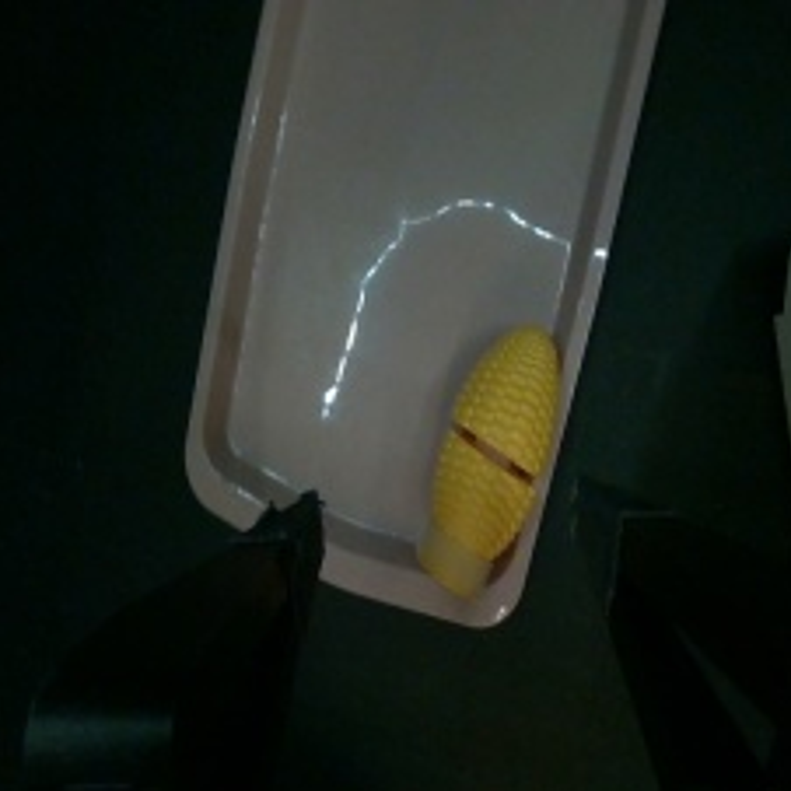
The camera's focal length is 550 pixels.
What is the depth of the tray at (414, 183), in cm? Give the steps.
Physical size ≈ 14.4 cm
Opposite edges: (221, 237), (590, 319)
Size in pixels = √((590 − 221)² + (319 − 237)²) = 378 px
Distance from the camera = focal length × physical size / size in pixels = 550 × 14.4 / 378 = 21.0 cm
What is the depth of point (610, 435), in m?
0.213
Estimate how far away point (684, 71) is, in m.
0.199
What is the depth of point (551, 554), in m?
0.219
